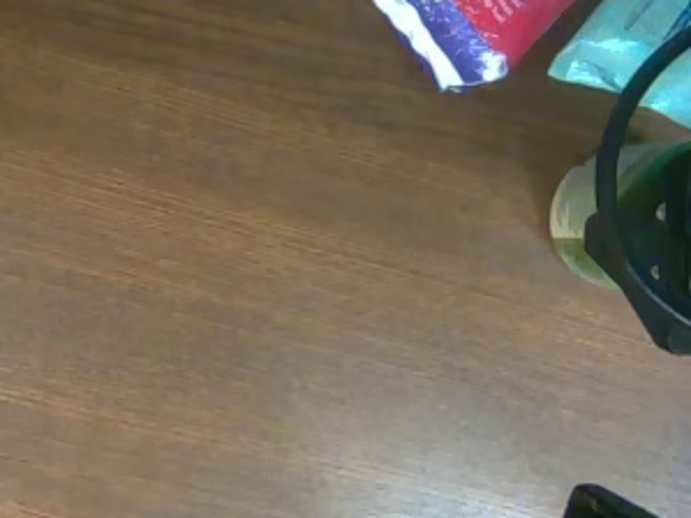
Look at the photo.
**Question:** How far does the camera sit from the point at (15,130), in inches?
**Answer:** I'd estimate 12.8 in.

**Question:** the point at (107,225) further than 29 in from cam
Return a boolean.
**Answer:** False

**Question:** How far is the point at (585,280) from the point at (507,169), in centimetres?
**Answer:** About 6.8 cm, straight-line.

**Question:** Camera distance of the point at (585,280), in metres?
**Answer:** 0.396 m or so.

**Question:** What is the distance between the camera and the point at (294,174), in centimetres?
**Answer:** It's about 35.8 cm away.

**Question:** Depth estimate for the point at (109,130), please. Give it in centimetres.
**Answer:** That's 33.6 cm.

